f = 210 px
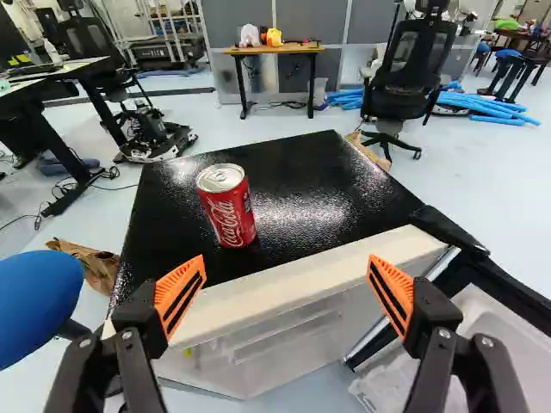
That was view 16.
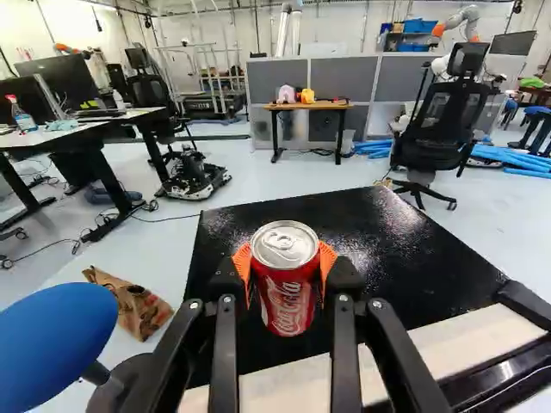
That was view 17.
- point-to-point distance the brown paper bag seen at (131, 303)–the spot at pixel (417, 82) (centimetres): 351.6
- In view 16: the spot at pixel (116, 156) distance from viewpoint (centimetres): 199.0
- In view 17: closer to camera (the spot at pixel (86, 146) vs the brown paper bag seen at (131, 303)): brown paper bag seen at (131, 303)
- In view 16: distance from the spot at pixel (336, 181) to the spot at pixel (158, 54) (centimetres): 572.8
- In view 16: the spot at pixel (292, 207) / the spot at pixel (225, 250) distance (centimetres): 12.6
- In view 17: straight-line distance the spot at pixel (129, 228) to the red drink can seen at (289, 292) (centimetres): 201.4
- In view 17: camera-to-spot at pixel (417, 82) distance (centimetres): 253.7
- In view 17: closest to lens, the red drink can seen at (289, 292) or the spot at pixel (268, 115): red drink can seen at (289, 292)
